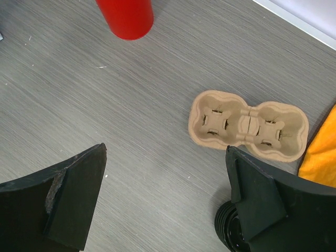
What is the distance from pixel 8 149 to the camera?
1.463ft

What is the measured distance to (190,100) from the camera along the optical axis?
44.6 centimetres

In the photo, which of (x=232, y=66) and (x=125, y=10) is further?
(x=232, y=66)

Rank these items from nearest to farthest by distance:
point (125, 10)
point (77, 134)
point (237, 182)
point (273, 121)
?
point (237, 182)
point (125, 10)
point (273, 121)
point (77, 134)

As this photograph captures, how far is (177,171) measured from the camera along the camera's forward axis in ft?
1.41

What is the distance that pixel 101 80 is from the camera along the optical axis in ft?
1.50

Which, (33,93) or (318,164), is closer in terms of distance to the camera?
(318,164)

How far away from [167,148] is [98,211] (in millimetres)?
194

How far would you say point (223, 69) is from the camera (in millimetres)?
452

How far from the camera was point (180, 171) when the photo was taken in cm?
42.9

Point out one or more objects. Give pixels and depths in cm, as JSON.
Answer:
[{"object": "moulded cardboard cup carrier", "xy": [246, 126], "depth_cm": 37.0}]

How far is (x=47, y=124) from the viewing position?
450mm

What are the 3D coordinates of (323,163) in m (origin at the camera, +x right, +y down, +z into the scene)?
(0.291, 0.072, 0.383)

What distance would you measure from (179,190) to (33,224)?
1.228ft

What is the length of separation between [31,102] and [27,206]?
0.48 m

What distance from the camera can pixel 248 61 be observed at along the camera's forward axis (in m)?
0.45

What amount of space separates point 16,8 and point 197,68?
17.97 inches

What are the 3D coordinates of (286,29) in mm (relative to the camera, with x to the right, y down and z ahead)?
(265, -218, 459)
